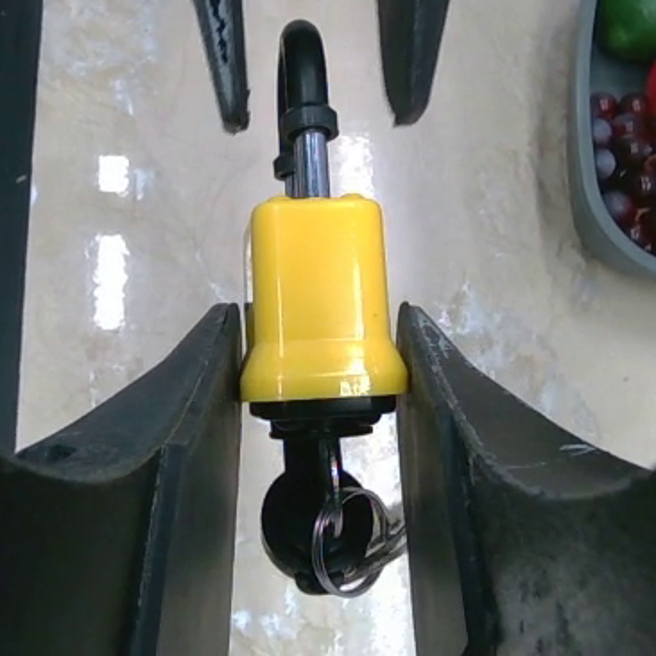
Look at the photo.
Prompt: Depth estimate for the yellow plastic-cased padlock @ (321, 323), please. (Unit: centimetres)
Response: 11.7 cm

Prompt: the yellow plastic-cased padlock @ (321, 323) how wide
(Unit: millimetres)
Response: 22 mm

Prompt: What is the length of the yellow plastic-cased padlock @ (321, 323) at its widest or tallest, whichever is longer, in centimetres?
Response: 3.4 cm

